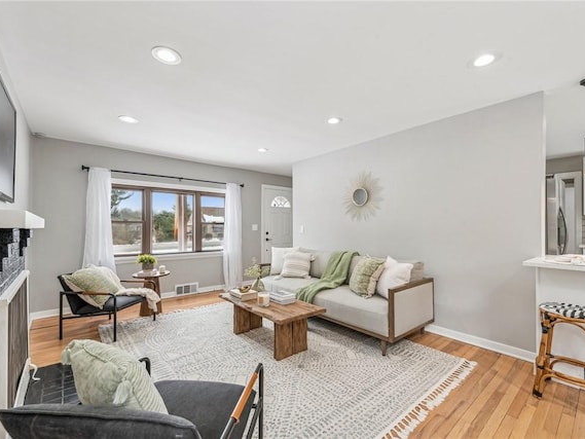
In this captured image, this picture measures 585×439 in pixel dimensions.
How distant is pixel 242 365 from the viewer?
245 cm

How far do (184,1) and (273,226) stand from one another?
193 inches

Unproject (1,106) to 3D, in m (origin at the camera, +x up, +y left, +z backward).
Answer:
(0.69, 1.78, -1.68)

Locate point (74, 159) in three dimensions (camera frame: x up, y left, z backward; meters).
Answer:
(0.84, 3.09, -3.89)

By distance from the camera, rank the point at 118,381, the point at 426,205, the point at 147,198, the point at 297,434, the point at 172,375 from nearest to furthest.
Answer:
the point at 118,381, the point at 297,434, the point at 172,375, the point at 426,205, the point at 147,198

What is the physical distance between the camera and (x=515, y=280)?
8.61 feet

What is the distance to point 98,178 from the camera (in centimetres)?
399

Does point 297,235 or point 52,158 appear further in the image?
point 297,235

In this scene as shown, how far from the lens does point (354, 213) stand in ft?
13.6

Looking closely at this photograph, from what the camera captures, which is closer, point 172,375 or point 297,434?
point 297,434

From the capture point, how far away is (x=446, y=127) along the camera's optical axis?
10.3 ft

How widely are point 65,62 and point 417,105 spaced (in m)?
3.02

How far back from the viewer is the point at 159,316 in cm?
372

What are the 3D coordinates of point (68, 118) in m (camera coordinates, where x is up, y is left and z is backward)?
(1.12, 2.50, -3.07)

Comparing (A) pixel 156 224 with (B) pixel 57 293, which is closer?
(B) pixel 57 293

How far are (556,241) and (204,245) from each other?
5.51m

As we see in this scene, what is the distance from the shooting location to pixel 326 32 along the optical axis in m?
1.71

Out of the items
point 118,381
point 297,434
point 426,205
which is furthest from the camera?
point 426,205

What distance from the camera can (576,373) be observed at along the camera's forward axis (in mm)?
2153

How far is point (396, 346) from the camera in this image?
281 centimetres

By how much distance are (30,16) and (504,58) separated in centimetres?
305

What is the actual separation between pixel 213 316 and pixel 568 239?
513 cm

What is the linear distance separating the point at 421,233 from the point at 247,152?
9.35 ft
